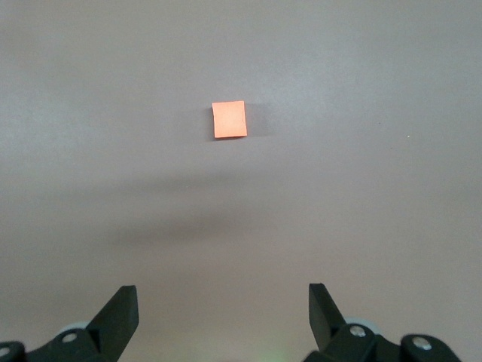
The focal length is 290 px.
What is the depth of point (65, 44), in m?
0.559
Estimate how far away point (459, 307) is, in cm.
65.4
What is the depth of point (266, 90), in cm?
57.2
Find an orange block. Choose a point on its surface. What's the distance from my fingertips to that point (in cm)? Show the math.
Where the fingertips would meet: pixel (223, 288), depth ~ 16.4 cm
Orange block: pixel (230, 117), depth ~ 54.4 cm
Ahead = object depth - fingertip depth = 54.4 - 16.4 = 38.0 cm
Right of the fingertips ~ -1.3 cm
Down from the fingertips ~ -18.1 cm
Straight-line distance = sqrt(ahead**2 + right**2 + down**2) = sqrt(38.0**2 + (-1.3)**2 + (-18.1)**2) = 42.1 cm
